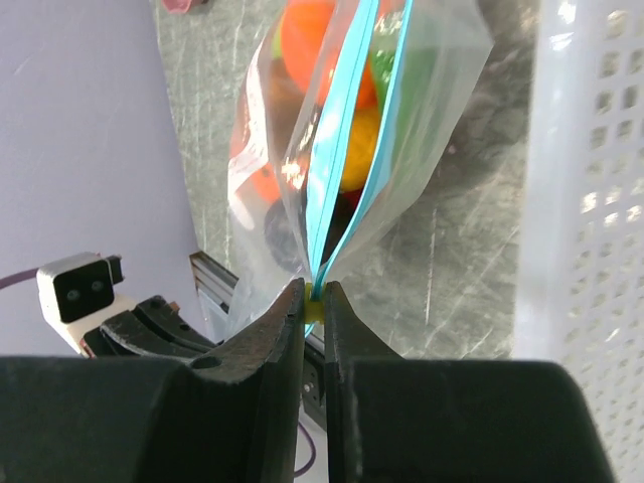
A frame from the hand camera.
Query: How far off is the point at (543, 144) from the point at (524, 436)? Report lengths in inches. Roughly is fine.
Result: roughly 4in
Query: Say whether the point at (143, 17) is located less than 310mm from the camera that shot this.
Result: no
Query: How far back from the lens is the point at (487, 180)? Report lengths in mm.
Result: roughly 251mm
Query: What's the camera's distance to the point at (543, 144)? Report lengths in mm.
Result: roughly 119mm
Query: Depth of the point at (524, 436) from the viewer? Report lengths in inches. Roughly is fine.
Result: roughly 1in
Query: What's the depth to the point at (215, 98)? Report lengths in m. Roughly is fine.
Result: roughly 0.50m
